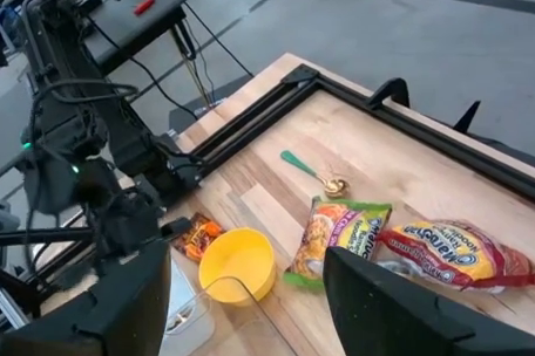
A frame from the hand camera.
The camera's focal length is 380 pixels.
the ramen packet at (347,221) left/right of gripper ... right
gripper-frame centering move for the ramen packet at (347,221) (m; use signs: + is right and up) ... (0.173, -0.161)
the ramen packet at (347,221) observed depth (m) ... 0.522
